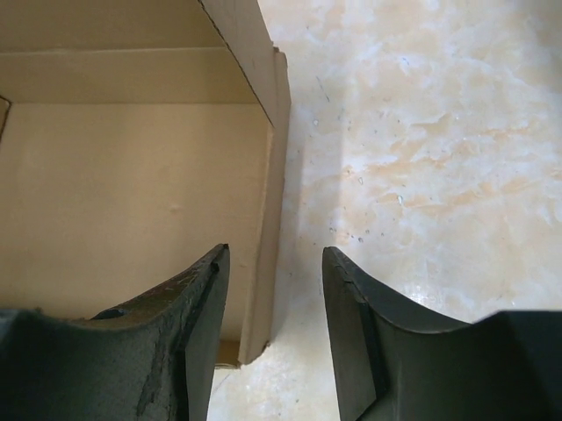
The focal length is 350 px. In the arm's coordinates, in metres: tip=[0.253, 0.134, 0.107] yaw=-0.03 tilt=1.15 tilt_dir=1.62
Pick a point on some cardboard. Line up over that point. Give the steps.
Cardboard: pixel (143, 140)
Where the gripper would land: (297, 278)
Error right in the picture ≈ -0.123 m
Error up in the picture ≈ 0.110 m
Picture right, in the arm's axes = (cos(yaw), sin(yaw)) = (cos(-0.03), sin(-0.03)) = (1.000, -0.030)
Picture up, in the arm's axes = (-sin(yaw), cos(yaw)) = (0.030, 1.000)
Move = error right × picture right + error up × picture up = -0.123 × (1.000, -0.030) + 0.110 × (0.030, 1.000) = (-0.120, 0.114) m
Goal = tip + move = (0.253, 0.134) + (-0.120, 0.114) = (0.133, 0.248) m
Length of the move = √((-0.120)² + 0.114²) = 0.166 m
Lined up before the move (within 0.02 m)? 0.166 ≥ 0.02, so no
